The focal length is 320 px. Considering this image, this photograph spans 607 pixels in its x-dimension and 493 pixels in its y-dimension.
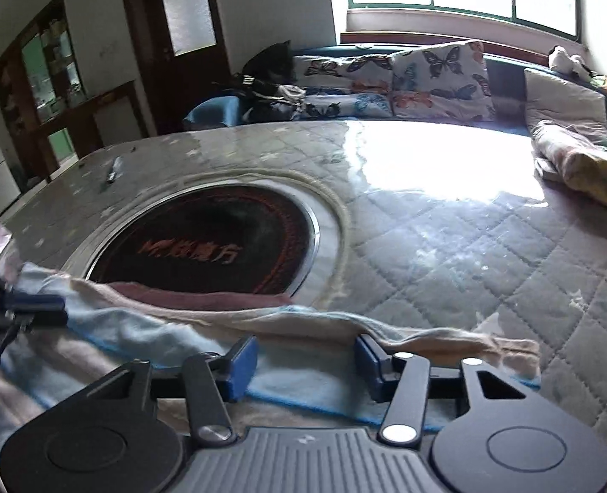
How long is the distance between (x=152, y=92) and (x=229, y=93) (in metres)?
1.36

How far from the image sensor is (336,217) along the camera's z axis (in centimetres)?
28.4

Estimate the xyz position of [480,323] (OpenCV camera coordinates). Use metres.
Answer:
(0.112, 0.047, 0.173)

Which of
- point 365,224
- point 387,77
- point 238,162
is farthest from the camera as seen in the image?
point 387,77

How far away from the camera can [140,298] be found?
0.754 feet

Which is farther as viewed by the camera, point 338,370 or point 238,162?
point 238,162

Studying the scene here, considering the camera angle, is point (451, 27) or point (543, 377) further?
point (451, 27)

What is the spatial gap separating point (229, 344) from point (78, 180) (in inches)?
23.10

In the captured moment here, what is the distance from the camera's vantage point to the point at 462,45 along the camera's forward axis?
1352 mm

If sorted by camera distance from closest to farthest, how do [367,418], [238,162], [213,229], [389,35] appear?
1. [367,418]
2. [213,229]
3. [238,162]
4. [389,35]

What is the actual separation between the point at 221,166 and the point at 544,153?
0.46 meters

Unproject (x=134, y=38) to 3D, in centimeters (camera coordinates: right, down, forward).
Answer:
(-143.3, -180.2, 196.2)

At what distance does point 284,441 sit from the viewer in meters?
0.05

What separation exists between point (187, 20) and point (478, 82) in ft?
7.87

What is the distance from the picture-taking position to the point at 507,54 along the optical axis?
1.54 m

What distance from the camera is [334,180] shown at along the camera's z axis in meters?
0.34

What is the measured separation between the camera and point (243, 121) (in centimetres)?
151.4

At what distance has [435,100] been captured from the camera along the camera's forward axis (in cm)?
149.4

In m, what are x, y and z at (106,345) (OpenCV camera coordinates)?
(-0.136, 0.066, 0.178)

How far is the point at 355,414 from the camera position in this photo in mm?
134

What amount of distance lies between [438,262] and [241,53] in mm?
2250

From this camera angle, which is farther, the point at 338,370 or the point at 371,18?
the point at 371,18

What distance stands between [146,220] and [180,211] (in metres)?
0.05
